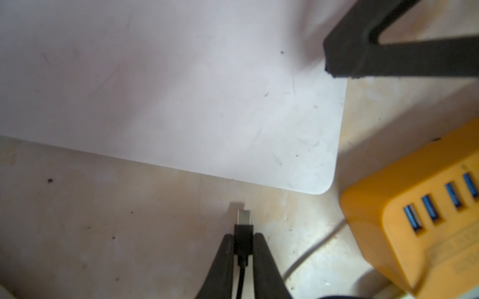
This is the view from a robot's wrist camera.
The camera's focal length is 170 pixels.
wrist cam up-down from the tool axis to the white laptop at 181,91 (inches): up 2.9
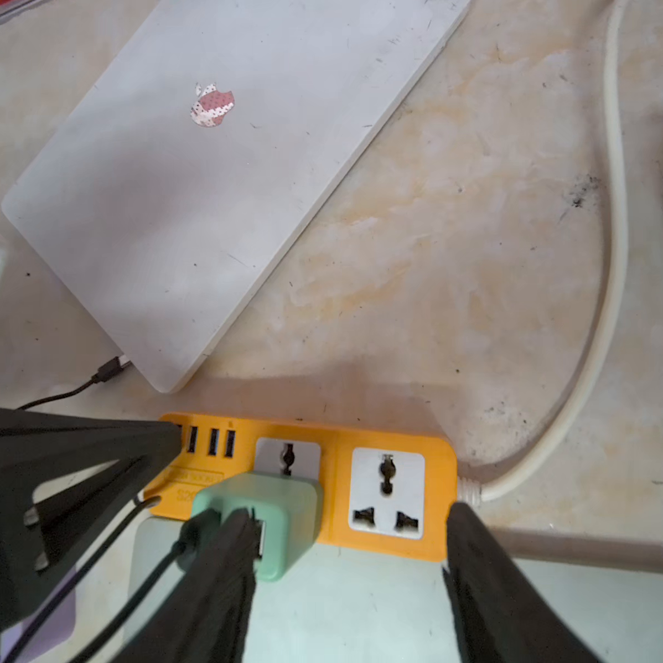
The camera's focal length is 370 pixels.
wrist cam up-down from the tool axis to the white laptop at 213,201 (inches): up 1.9
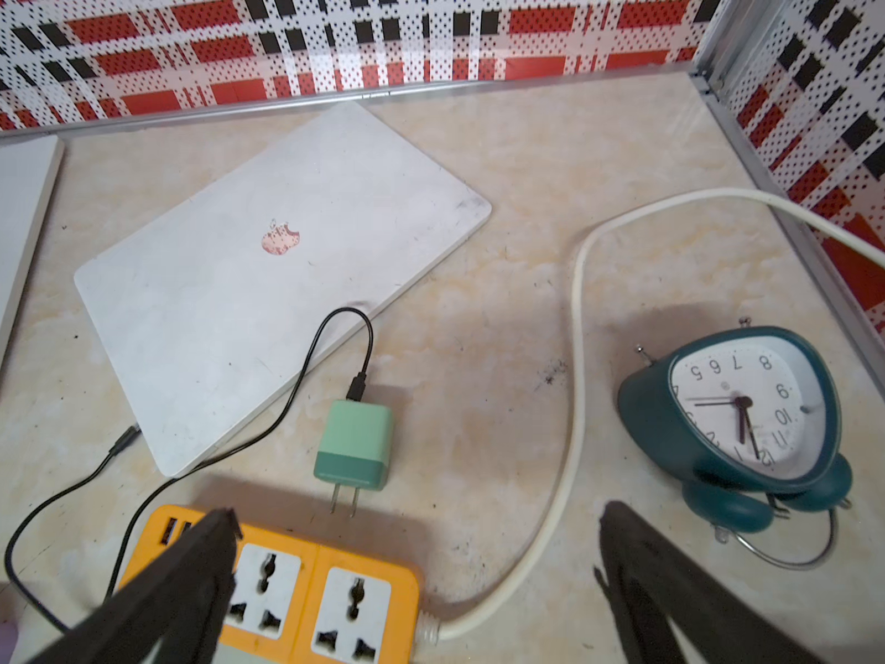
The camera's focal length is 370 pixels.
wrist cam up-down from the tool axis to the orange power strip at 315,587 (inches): down 4.3
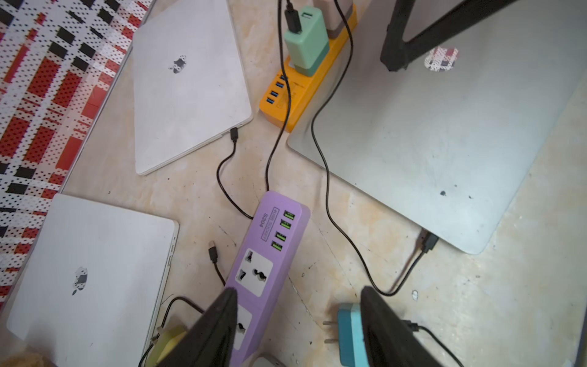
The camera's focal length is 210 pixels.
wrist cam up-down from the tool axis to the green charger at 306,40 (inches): up 4.4
